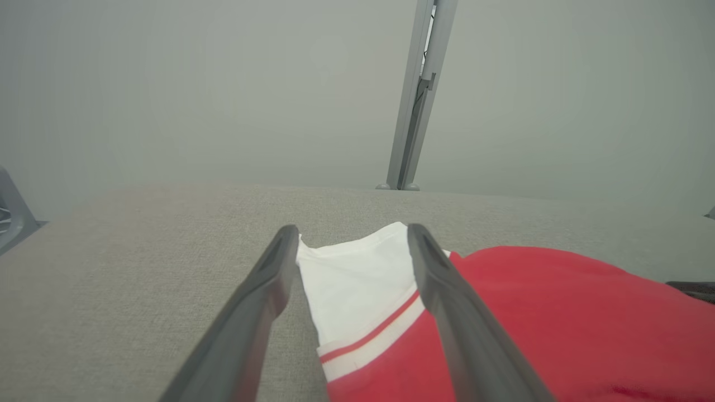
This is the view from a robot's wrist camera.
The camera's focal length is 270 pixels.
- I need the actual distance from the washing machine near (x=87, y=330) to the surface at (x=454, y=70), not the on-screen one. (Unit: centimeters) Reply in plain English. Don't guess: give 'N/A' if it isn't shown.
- N/A
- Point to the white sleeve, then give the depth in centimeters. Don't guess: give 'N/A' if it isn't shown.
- (x=358, y=278), 22.3 centimetres
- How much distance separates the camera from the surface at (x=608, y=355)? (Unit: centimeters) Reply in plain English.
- Seen from the camera, the surface at (x=608, y=355) lies at a depth of 15.7 centimetres.
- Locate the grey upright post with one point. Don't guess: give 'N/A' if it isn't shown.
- (x=416, y=94)
